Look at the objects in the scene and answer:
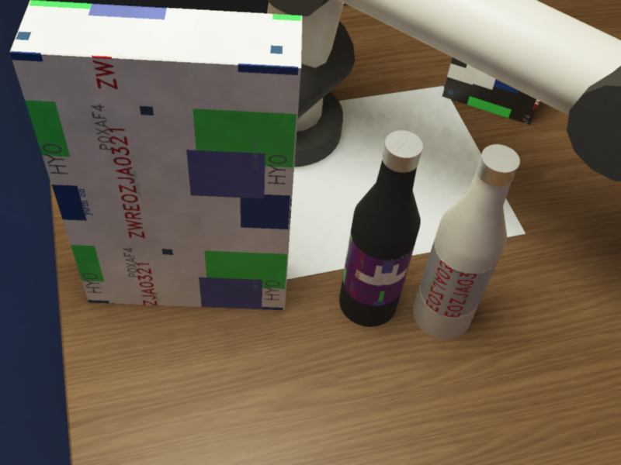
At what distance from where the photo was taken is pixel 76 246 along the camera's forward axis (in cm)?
67.9

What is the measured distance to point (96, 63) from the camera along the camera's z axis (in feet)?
1.68

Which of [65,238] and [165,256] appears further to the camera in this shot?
[65,238]

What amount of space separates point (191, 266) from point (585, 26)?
1.333ft

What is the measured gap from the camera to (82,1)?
1.18m

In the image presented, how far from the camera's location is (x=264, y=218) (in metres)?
0.65

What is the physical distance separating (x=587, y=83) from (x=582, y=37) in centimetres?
3.9

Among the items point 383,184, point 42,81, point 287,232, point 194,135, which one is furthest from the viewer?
point 287,232

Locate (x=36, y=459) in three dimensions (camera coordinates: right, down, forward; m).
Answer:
(-0.576, 0.476, 1.581)

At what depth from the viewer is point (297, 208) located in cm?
84.6

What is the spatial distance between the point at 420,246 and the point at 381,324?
111 millimetres

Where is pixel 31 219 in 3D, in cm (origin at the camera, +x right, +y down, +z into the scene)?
(-72.8, -3.3, 196.5)

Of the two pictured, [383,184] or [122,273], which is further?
[122,273]

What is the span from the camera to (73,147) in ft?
1.90

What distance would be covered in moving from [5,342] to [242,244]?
1.27 m

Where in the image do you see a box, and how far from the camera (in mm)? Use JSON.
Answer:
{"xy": [168, 147], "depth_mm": 577}

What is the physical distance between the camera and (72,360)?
0.71 metres

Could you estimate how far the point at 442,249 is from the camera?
664 mm
